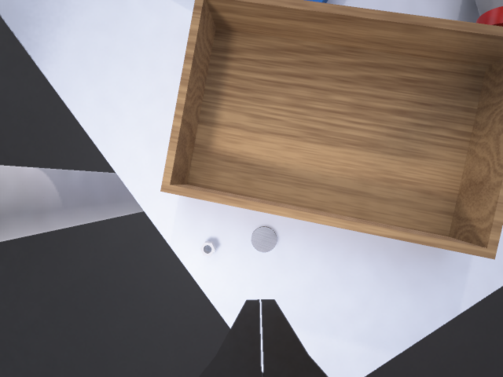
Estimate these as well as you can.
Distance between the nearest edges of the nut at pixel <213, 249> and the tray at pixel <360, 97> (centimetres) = 4.4
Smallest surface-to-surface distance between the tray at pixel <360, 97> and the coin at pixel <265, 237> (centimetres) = 1.8
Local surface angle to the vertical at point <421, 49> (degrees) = 0
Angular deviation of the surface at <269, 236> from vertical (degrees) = 90
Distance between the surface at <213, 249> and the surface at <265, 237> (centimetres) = 5.1
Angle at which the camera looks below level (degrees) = 85
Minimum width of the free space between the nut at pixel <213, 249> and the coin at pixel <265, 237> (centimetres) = 3.6
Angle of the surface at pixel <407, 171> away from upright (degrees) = 90
